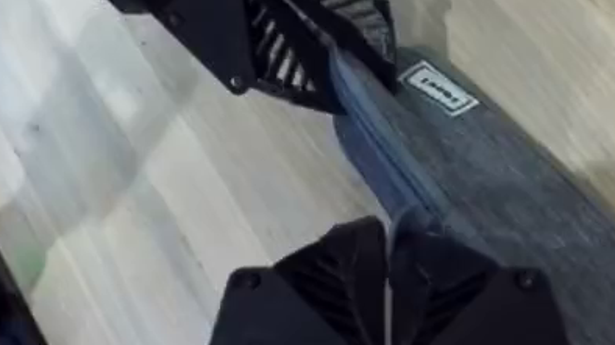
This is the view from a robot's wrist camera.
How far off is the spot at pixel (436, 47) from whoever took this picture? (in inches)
about 12.4 in
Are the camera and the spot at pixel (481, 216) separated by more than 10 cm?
yes
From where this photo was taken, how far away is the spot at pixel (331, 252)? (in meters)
about 0.159 m
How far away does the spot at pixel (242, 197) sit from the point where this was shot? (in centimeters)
about 37.1 cm
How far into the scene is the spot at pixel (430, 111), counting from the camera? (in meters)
about 0.258 m
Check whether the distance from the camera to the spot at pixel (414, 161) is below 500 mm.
yes
